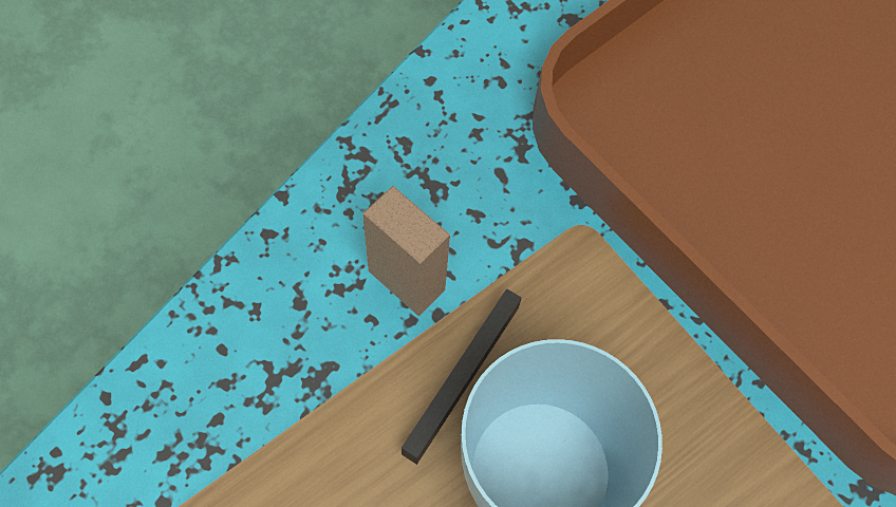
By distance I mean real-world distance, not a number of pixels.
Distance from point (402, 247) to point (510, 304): 3.1 inches
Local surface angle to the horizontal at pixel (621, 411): 85 degrees
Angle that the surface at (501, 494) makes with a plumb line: 90 degrees
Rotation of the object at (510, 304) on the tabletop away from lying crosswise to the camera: 58 degrees
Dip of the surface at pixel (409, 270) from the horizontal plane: 90 degrees
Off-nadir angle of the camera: 23 degrees
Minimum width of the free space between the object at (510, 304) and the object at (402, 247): 1.2 inches
